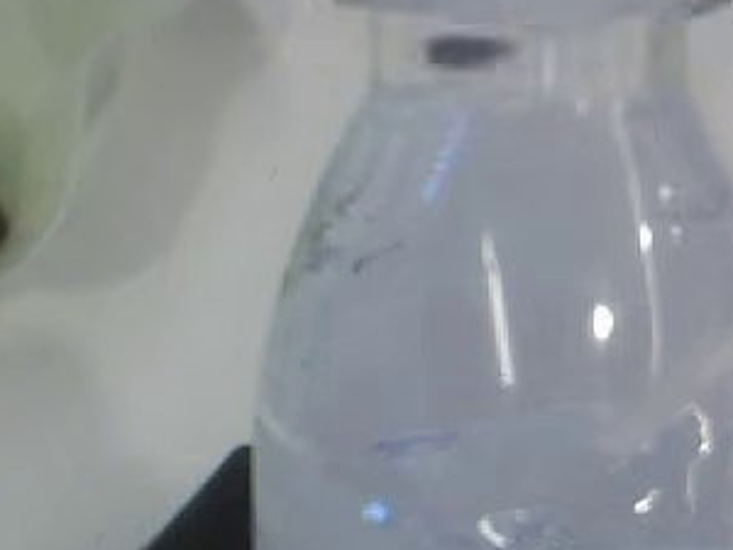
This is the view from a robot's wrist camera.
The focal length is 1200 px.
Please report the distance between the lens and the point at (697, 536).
9.4 cm
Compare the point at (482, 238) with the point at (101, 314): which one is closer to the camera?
The point at (482, 238)
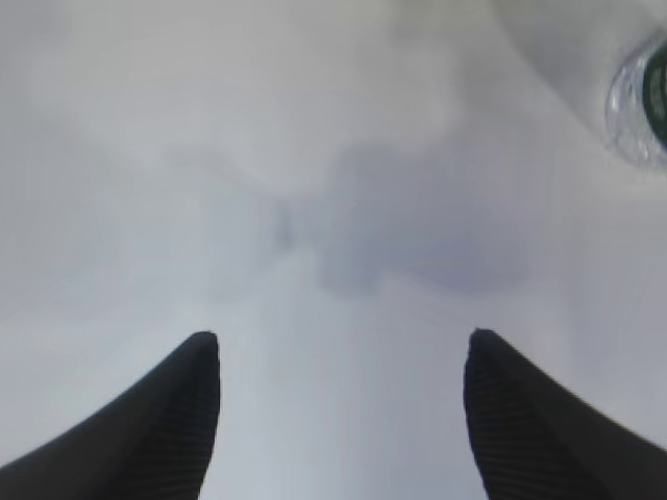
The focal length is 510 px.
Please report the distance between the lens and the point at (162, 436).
8.4 cm
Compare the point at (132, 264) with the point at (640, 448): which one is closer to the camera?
The point at (640, 448)
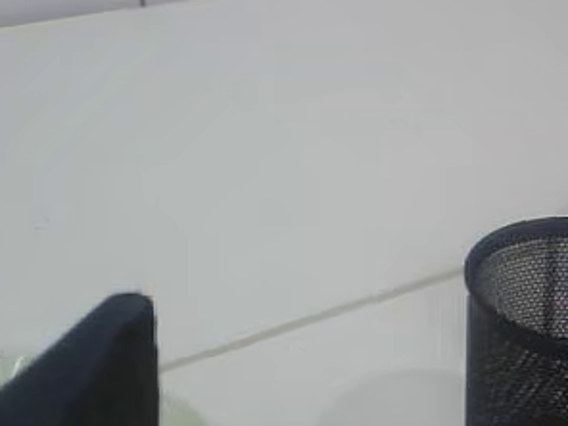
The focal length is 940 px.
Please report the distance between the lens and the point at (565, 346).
31.4 cm
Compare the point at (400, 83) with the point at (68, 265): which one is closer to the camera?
The point at (68, 265)
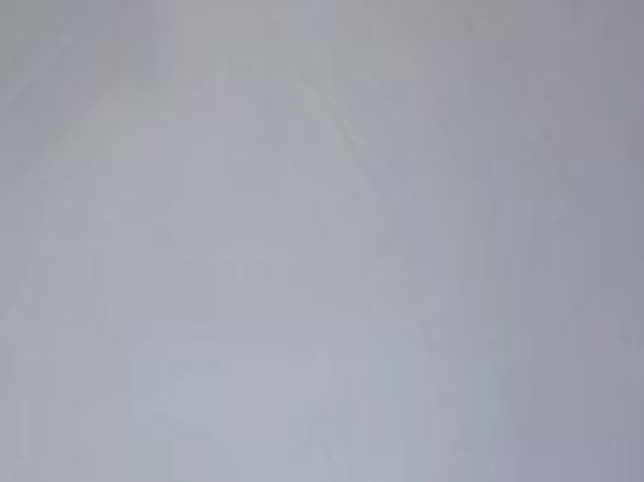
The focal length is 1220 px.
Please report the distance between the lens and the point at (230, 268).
29.5 cm
